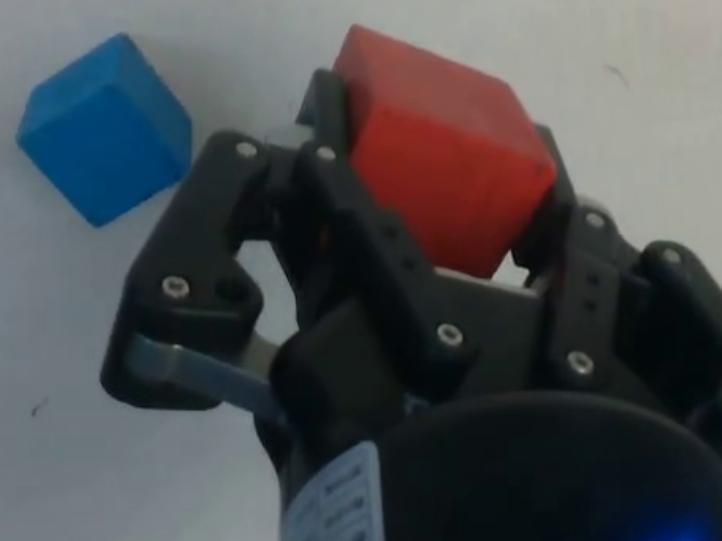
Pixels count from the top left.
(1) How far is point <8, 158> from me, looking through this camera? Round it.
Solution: 0.42 metres
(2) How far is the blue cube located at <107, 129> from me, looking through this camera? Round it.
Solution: 0.37 metres
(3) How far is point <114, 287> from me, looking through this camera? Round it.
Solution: 0.47 metres
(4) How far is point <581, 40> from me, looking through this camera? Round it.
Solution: 0.43 metres
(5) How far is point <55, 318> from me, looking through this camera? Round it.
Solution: 0.48 metres
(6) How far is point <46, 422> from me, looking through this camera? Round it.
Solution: 0.51 metres
